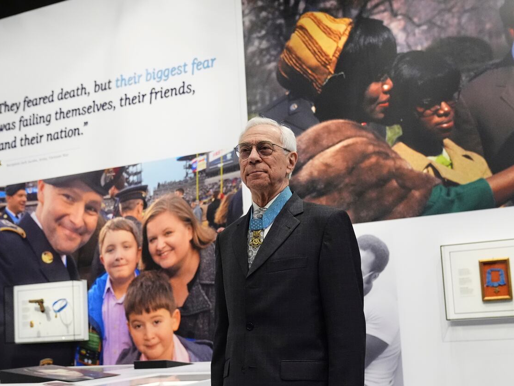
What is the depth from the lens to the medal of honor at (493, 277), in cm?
562.1
